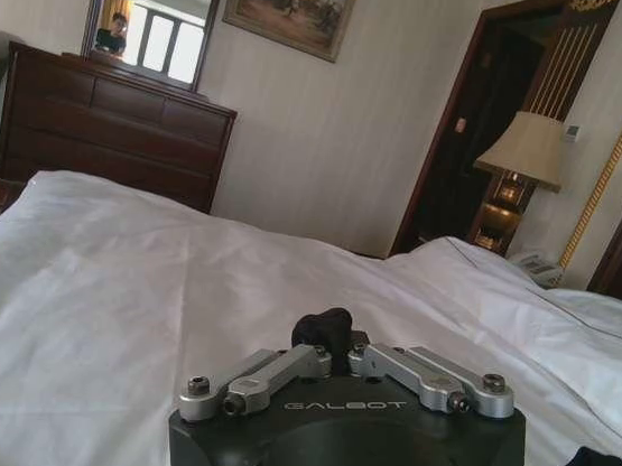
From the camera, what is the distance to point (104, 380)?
457mm

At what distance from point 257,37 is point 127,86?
969mm

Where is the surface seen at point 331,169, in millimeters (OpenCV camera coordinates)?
(152, -472, 3330)

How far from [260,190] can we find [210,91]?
761 mm

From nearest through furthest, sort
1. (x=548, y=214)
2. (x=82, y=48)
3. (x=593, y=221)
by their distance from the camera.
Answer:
(x=593, y=221) < (x=548, y=214) < (x=82, y=48)

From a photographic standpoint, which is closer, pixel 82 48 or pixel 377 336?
pixel 377 336

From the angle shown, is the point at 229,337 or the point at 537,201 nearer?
the point at 229,337

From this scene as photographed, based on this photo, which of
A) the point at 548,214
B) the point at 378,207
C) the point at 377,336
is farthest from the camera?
the point at 378,207

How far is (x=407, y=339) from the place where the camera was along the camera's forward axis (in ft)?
2.675

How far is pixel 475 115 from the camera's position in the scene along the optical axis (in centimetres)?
330.9

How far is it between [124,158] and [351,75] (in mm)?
1650

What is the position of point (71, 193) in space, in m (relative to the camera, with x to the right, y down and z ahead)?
(-0.531, -0.088, 0.975)

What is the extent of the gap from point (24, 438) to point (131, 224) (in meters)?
0.595

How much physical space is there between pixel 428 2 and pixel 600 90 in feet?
4.768

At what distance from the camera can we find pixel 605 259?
6.207ft

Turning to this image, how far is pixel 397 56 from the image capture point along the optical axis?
3.200 meters

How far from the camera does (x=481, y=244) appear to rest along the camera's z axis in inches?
92.29

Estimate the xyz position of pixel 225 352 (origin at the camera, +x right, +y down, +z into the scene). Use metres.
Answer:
(-0.112, 0.157, 0.579)

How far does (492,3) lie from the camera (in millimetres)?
3157

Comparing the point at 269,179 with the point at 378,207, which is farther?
the point at 378,207

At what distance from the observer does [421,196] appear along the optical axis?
3.447 m

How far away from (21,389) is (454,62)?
351.6 centimetres

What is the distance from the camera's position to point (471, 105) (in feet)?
10.805
